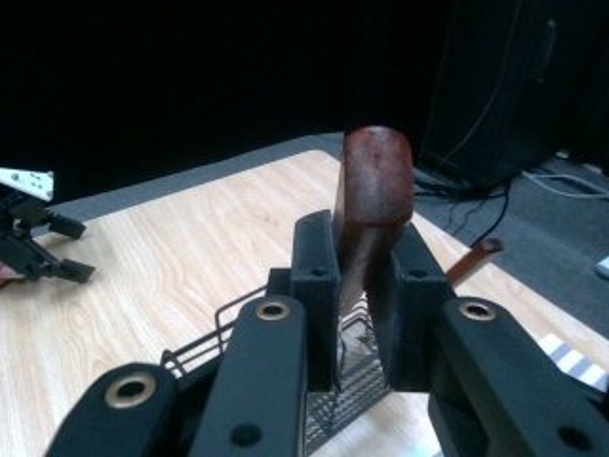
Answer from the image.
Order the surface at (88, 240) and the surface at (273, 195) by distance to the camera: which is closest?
The surface at (88, 240)
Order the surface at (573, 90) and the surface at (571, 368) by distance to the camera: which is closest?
The surface at (571, 368)
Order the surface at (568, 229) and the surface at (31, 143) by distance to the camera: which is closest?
The surface at (31, 143)
